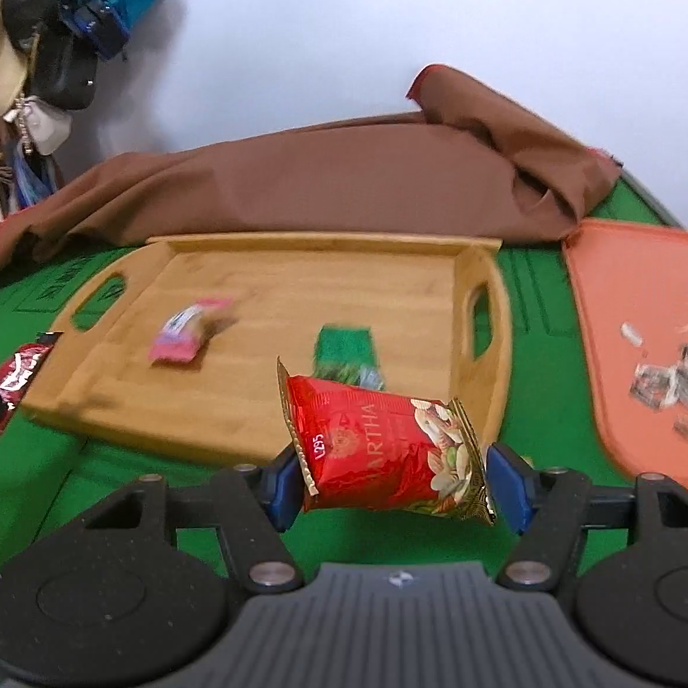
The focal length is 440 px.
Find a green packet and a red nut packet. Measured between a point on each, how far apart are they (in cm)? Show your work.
Green packet: at (346, 355), depth ≈ 27.2 cm
Red nut packet: at (390, 456), depth ≈ 11.9 cm
Difference across the image ≈ 3.9 cm
Depth difference = 27.2 - 11.9 = 15.3 cm
Distance = √(difference across the image² + depth difference²) = √(3.9² + 15.3²) = 15.8 cm
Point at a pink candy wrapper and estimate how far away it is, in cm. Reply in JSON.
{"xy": [186, 334], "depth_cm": 28.4}
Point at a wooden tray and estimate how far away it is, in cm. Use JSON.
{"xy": [290, 296], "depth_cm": 35.6}
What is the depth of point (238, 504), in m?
0.078
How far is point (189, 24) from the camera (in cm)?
72.3
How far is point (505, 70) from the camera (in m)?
0.757
